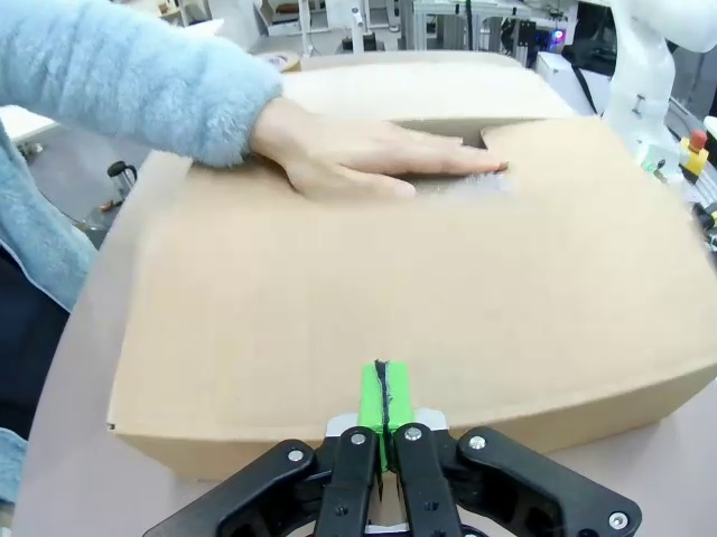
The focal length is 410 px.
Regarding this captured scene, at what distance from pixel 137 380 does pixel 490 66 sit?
1.406 ft

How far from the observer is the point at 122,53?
23.1cm

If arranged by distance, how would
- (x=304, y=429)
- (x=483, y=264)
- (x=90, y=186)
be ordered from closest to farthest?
(x=304, y=429) < (x=483, y=264) < (x=90, y=186)

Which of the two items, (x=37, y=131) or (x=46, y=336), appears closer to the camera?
(x=46, y=336)

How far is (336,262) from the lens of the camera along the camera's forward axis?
0.717 feet

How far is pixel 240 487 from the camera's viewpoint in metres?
0.086

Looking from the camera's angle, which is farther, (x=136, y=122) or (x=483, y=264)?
(x=136, y=122)

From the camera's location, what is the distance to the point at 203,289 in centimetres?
21.2

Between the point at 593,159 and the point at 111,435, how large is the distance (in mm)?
428

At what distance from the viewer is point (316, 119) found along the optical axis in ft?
0.906

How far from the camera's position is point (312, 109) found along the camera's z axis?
0.333 m

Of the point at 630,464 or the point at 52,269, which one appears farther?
the point at 52,269

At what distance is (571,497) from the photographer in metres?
0.072

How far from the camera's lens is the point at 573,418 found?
17.3 centimetres

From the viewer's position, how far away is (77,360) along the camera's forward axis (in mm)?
299

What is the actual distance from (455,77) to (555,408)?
32.8cm

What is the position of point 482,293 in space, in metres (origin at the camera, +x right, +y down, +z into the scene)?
(0.063, 0.010, 0.198)

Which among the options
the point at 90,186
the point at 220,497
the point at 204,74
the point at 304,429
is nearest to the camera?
the point at 220,497

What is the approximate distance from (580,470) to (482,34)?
2.177 m

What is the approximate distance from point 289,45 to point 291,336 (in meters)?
4.010

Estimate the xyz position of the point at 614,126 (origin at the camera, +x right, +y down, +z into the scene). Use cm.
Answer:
(45.2, -25.7, 58.0)

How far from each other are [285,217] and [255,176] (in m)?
0.057

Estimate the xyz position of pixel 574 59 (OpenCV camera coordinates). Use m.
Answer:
(1.070, -1.053, 1.604)
